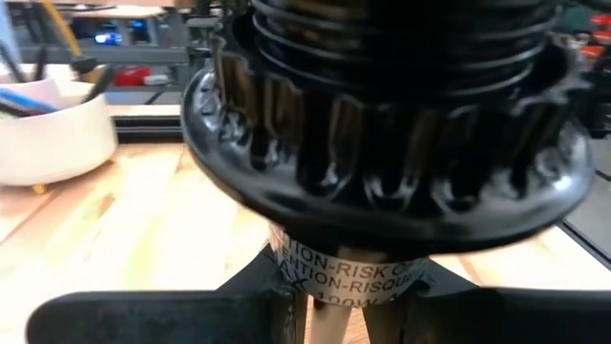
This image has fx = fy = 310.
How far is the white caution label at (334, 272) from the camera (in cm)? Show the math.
True span ~ 2.8 cm
Opposite edges: (276, 259), (407, 288)
Span in pixels = sqrt((407 - 276)**2 + (288 - 259)**2) = 134 px
Depth = focal length * true span / span in pixels = 310 * 2.8 / 134 = 6.5 cm
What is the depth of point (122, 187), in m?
0.376
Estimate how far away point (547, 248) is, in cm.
31.2
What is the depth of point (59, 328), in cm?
3.5
